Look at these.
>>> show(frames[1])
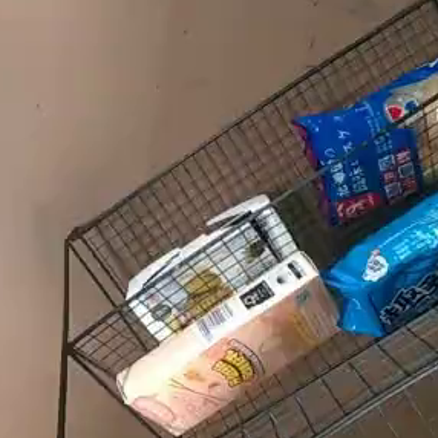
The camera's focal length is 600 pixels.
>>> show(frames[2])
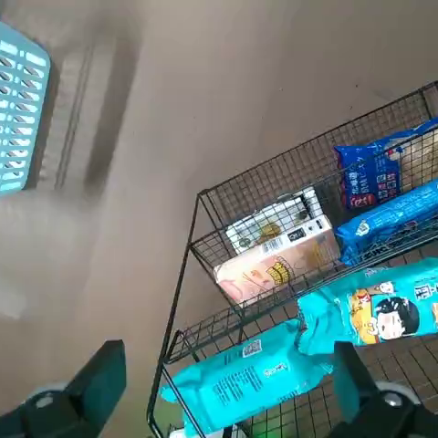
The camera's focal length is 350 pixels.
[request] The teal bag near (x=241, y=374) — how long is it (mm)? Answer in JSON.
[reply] {"answer_mm": 94}
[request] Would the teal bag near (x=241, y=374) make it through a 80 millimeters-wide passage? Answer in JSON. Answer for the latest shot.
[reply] {"answer": true}
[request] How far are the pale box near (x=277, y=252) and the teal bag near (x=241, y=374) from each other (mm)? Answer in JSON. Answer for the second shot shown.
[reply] {"answer_mm": 188}
